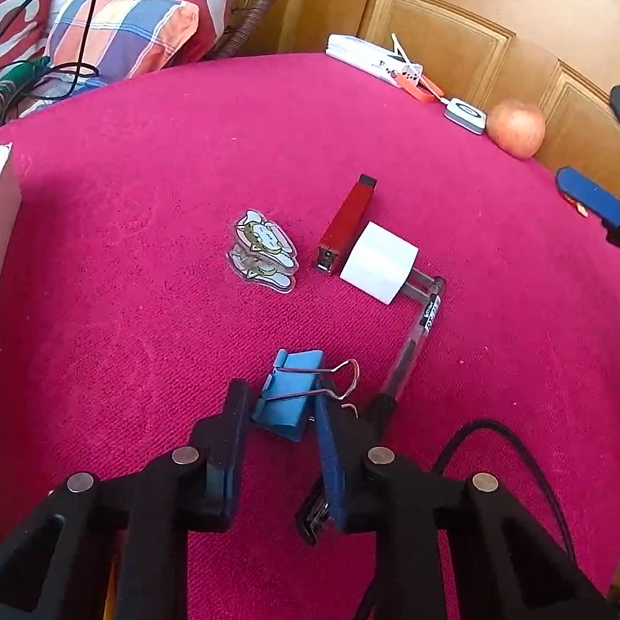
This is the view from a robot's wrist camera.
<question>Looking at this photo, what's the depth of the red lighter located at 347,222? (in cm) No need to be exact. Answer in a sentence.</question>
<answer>From where the picture was taken, the red lighter located at 347,222 is about 17 cm away.</answer>
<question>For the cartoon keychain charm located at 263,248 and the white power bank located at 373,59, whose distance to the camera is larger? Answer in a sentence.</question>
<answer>Of the cartoon keychain charm located at 263,248 and the white power bank located at 373,59, the more remote from the camera is the white power bank.</answer>
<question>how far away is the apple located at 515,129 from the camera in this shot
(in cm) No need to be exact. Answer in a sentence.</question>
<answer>The apple located at 515,129 has a depth from the camera of 32 cm.</answer>
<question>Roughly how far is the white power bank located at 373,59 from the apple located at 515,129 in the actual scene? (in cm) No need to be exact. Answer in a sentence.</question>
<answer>A straight line from the white power bank located at 373,59 to the apple located at 515,129 would be 23 cm long.</answer>
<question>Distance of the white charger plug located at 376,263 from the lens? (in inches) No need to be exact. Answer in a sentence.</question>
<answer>From the viewpoint of this photo, the white charger plug located at 376,263 is 6 in away.</answer>
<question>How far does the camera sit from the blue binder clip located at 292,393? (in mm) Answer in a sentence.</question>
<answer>Looking through the camera, the blue binder clip located at 292,393 is about 121 mm away.</answer>
